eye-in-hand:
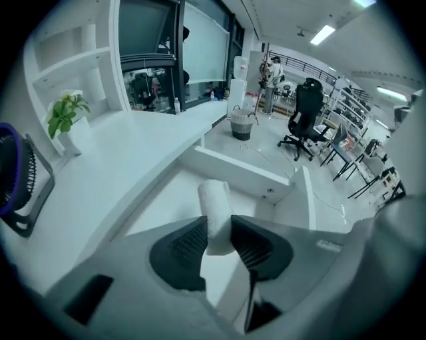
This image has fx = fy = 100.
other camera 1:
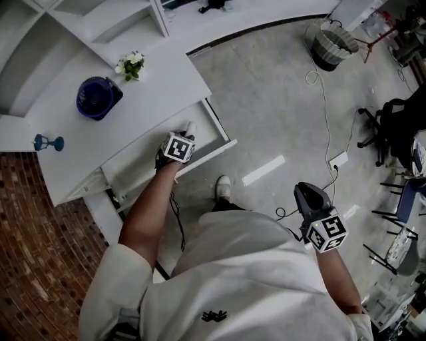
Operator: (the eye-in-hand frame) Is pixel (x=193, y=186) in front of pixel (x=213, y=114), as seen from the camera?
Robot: Yep
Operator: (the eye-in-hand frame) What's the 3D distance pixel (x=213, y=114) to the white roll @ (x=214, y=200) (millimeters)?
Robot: Roughly 1763 millimeters.
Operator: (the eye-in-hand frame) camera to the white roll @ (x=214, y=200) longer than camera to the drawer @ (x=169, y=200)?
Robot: Nope
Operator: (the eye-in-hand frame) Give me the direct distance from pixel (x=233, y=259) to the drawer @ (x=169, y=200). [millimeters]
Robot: roughly 176 millimeters
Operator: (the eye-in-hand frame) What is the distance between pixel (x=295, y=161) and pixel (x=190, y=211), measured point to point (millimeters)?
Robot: Estimated: 1697 millimeters.
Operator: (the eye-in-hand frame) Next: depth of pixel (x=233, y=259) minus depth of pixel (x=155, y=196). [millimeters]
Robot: Something like -72 millimeters.
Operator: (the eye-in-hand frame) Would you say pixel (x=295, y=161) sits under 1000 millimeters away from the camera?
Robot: Nope
